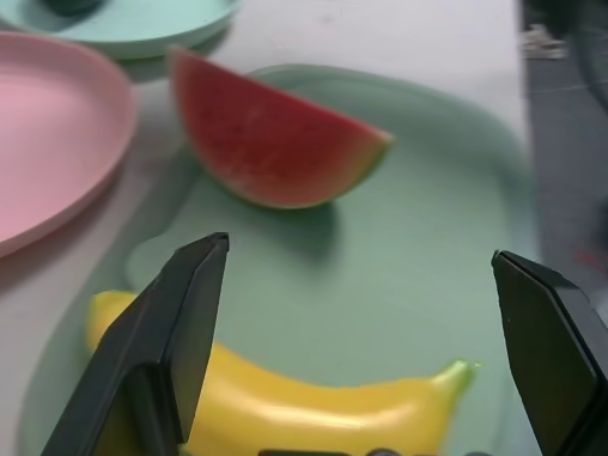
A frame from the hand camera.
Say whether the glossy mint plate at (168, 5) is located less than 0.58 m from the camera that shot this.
Yep

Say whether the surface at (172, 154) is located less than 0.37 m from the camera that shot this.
Yep

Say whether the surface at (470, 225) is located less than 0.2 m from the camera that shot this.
Nope

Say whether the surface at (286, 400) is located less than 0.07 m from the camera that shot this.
Nope

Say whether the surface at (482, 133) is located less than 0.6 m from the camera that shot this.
Yep

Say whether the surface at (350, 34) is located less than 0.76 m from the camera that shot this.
Yep

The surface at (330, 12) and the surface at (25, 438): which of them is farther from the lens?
The surface at (330, 12)

